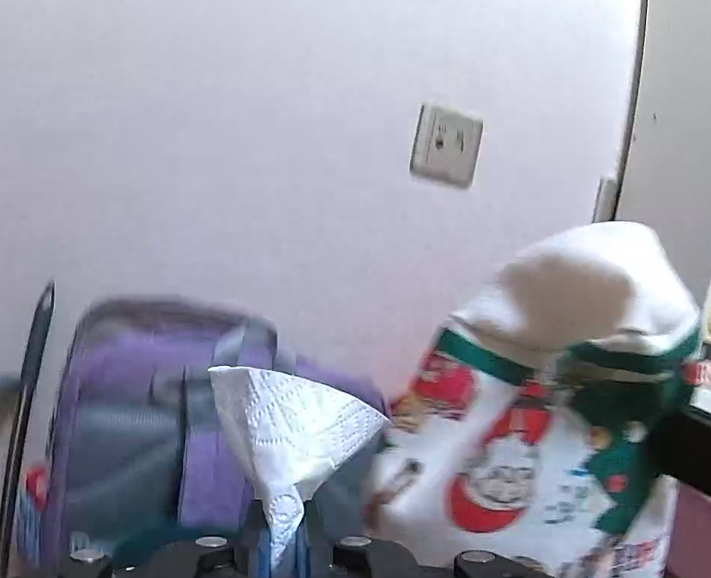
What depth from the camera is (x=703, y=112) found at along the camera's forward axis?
60.6cm

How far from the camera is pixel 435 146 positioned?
2.149 ft

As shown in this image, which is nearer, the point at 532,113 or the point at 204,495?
the point at 204,495

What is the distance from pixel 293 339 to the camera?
2.111 ft

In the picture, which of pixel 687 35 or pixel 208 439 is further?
pixel 687 35

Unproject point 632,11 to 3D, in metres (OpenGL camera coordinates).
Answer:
(0.424, 0.432, -0.711)

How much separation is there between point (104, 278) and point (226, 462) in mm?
266

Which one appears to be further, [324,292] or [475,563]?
[324,292]

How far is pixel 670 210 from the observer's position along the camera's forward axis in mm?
652

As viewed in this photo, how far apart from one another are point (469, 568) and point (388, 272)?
58.3 centimetres

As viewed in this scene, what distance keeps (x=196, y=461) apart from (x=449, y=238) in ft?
1.34

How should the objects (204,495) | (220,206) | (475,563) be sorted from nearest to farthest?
(475,563)
(204,495)
(220,206)

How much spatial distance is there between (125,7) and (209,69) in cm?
11.7

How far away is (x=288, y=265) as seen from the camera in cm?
62.6

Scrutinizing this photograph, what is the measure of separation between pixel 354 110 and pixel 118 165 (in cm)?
26.1

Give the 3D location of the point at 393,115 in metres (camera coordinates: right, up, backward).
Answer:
(0.047, 0.200, -0.632)

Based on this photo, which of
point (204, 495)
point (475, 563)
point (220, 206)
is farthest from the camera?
point (220, 206)

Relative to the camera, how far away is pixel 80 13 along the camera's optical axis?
0.50 m

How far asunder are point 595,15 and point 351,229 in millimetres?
486

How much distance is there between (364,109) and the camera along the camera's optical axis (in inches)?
24.41

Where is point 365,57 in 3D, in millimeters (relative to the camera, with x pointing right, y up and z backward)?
(18, 264, -609)

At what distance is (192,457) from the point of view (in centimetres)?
40.8

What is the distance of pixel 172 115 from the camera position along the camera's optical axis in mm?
556
